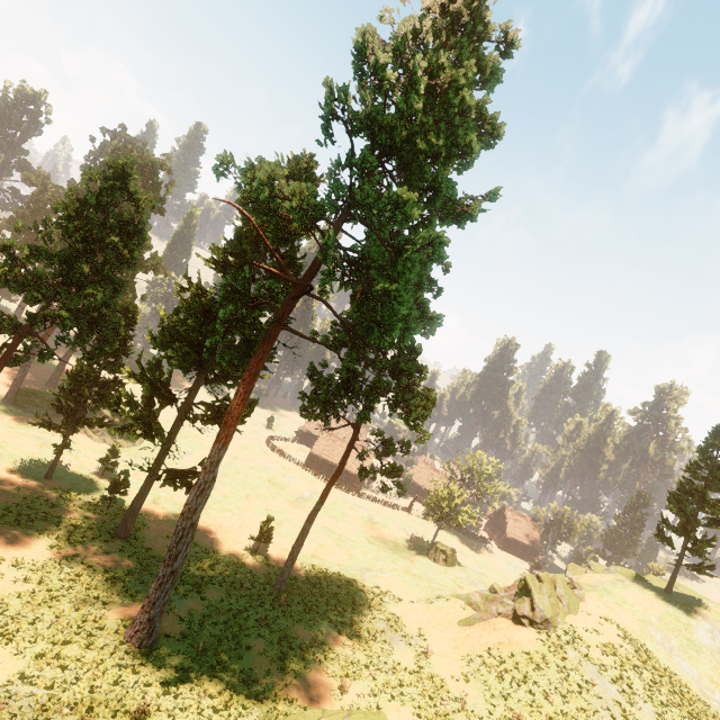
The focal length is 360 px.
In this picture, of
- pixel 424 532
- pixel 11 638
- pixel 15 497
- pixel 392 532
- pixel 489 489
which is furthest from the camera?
pixel 489 489

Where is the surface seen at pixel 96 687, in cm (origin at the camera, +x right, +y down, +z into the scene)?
(-1093, 1359, 1491)

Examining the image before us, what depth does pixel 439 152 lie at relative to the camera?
17719 millimetres

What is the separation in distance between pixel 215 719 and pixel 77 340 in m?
22.0

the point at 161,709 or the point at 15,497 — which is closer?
the point at 161,709

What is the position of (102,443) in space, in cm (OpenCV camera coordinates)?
(-3097, 1010, 4338)

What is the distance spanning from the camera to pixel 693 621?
1177 inches

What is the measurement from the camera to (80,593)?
66.8 ft

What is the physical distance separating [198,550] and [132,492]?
433 inches

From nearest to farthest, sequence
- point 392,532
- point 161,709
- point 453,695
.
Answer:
1. point 161,709
2. point 453,695
3. point 392,532

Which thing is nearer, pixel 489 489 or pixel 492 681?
pixel 492 681

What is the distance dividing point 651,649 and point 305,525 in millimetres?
27323

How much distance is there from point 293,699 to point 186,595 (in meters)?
9.53

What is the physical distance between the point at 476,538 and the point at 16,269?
79.8 m

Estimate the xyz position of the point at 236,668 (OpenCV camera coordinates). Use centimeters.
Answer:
(-648, 1624, 1894)

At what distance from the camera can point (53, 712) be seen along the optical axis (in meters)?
13.2

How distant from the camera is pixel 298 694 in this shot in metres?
18.6

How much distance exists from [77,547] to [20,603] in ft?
21.5

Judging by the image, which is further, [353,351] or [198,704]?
[353,351]

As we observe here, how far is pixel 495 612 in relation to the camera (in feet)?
90.7

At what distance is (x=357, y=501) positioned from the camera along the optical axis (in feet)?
205

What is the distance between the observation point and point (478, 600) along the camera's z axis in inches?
1220

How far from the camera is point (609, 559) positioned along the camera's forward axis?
7394 cm
